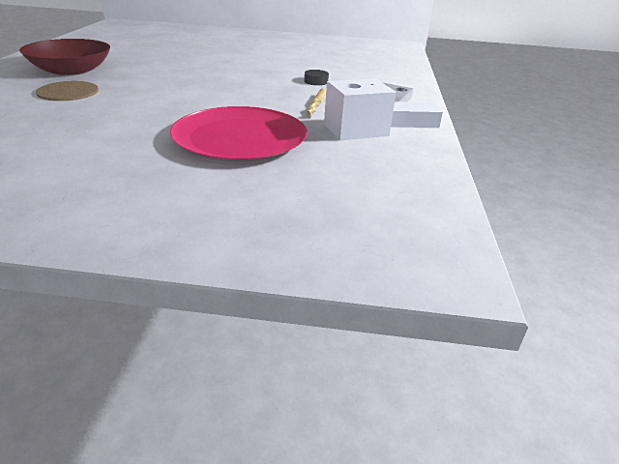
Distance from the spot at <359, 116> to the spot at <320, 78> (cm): 23.9 centimeters
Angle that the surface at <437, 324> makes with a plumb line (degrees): 0°
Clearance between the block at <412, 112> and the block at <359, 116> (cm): 1.3 centimeters
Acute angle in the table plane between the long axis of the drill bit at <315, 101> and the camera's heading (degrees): 10°
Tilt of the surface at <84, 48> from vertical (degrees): 38°
